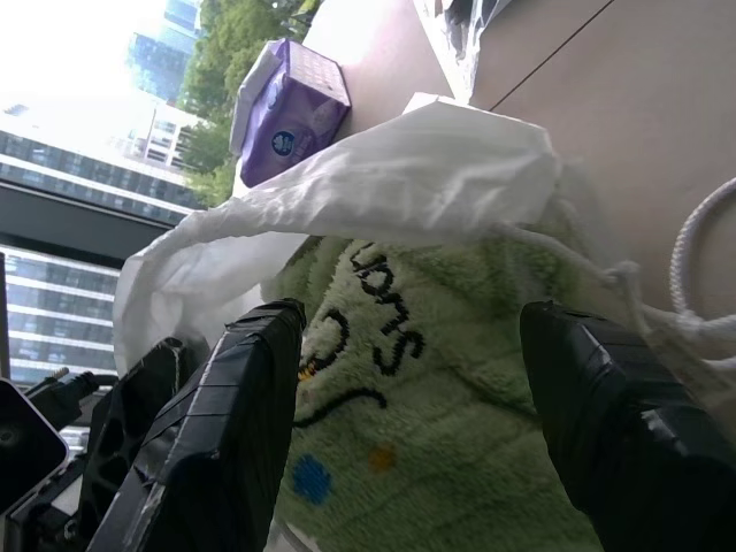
Prompt: Between the spot at pixel [292, 177] and the spot at pixel [523, 503], how far is it? Measure in cm.
Response: Approximately 10.4 cm.

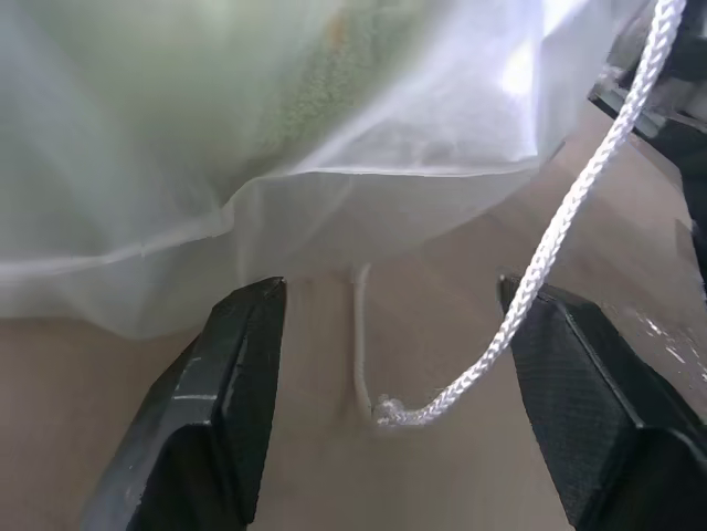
Prompt: Between the spot at pixel [569, 340] and the spot at pixel [603, 360], how far is it? Measure in cm.
Response: Approximately 0.7 cm.

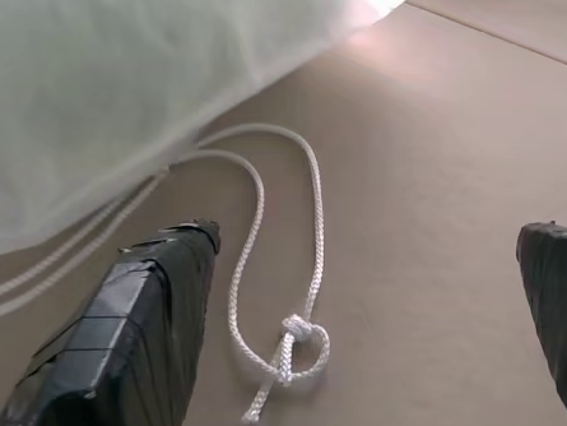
Prompt: Between the spot at pixel [328, 267] and the spot at pixel [282, 398], how far is it? Measure in cm.
Response: Approximately 5.3 cm.

